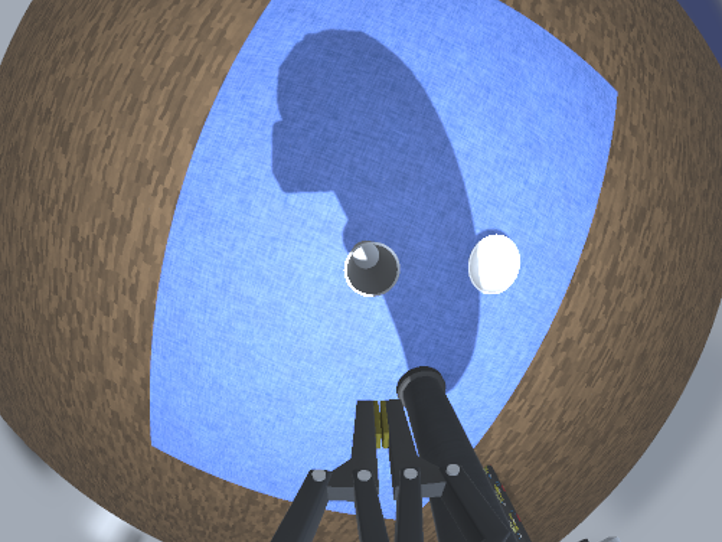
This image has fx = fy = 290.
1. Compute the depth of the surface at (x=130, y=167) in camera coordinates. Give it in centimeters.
118.7 centimetres
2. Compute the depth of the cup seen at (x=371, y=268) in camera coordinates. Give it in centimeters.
44.7 centimetres
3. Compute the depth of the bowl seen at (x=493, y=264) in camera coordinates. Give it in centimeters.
46.2 centimetres
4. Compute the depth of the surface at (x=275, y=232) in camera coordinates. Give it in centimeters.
43.8 centimetres
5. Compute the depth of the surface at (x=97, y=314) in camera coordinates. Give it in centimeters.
134.4 centimetres
